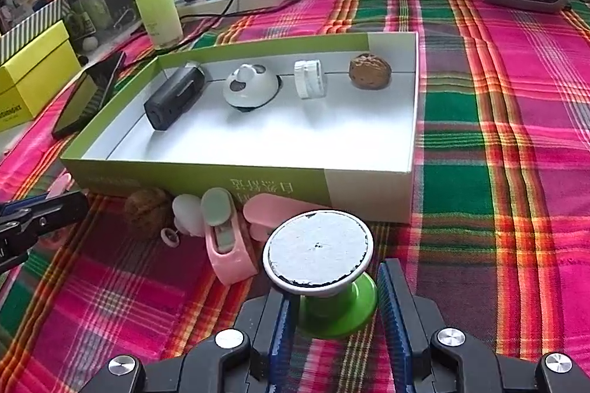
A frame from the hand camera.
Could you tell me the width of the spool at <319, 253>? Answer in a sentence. I'd estimate 0.028 meters.
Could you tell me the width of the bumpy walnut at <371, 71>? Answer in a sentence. I'd estimate 0.029 meters.
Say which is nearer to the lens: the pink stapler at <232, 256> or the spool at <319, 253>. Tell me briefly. Should be the spool.
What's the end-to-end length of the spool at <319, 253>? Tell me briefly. 0.042 meters end to end.
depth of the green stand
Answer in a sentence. It's roughly 0.110 meters from the lens.
